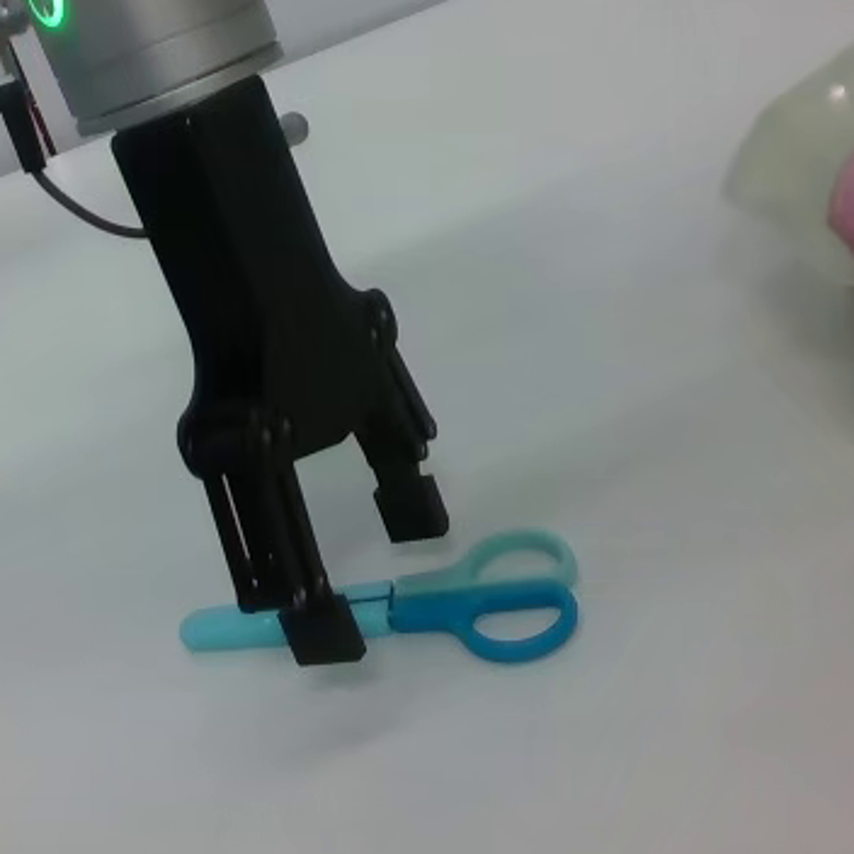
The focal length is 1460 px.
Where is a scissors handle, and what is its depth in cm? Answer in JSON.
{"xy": [454, 610], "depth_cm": 42.8}
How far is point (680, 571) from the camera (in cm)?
42.3
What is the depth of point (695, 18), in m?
0.76
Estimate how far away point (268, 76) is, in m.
0.87
